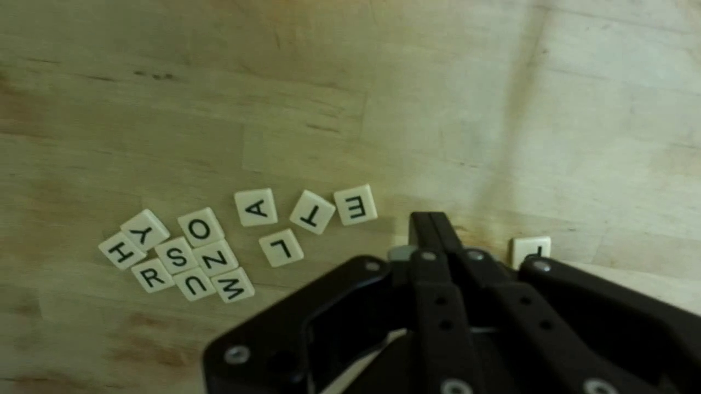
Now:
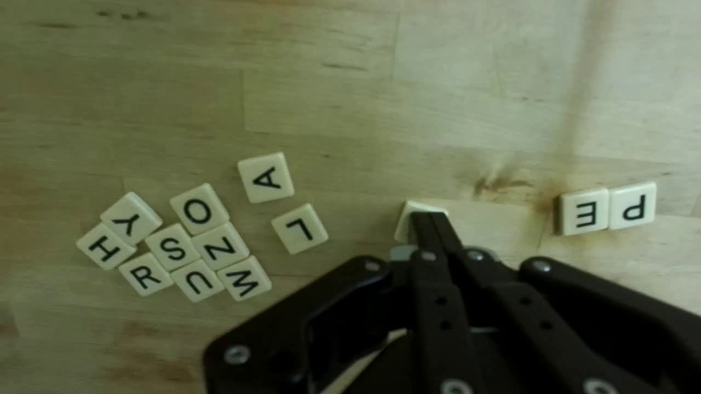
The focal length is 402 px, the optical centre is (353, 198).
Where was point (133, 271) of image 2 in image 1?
[143, 272]
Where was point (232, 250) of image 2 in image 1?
[224, 262]
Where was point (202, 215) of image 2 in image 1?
[203, 232]
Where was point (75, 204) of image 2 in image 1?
[101, 215]
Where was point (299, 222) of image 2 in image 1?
[281, 242]
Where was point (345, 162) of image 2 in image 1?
[319, 200]
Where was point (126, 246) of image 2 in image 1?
[139, 251]
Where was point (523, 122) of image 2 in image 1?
[460, 181]
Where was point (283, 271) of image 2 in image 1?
[265, 281]
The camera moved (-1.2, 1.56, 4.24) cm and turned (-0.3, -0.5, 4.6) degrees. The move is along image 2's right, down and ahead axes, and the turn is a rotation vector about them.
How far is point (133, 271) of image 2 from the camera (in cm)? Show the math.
Same point in image 1: (143, 272)
Lens distortion: small
With the camera's turn undone = (143, 272) rotated by (0.3, 0.5, -4.6) degrees = (154, 286)
Shift in x = 154 − 133 = 21 px
Pixels from centre = 154 − 353 = -199 px
Depth = (focal length × move right − pixels from centre × move ahead) ÷ shift = (402 × (-1.2) − (-199) × 4.24) ÷ 21 = (-482.4 − (-843.76)) ÷ 21 = 361.36 ÷ 21 = 17.2 cm
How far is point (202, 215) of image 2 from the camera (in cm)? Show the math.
Same point in image 1: (203, 232)
Lens distortion: small
With the camera's turn undone = (203, 232) rotated by (0.3, 0.5, -4.6) degrees = (210, 242)
Shift in y = 242 − 215 = 27 px
Pixels from centre = 242 − 198 = 44 px
Depth = (focal length × move down − pixels from centre × move ahead) ÷ shift = (402 × 1.56 − 44 × 4.24) ÷ 27 = (627.12 − 186.56) ÷ 27 = 440.56 ÷ 27 = 16.3 cm
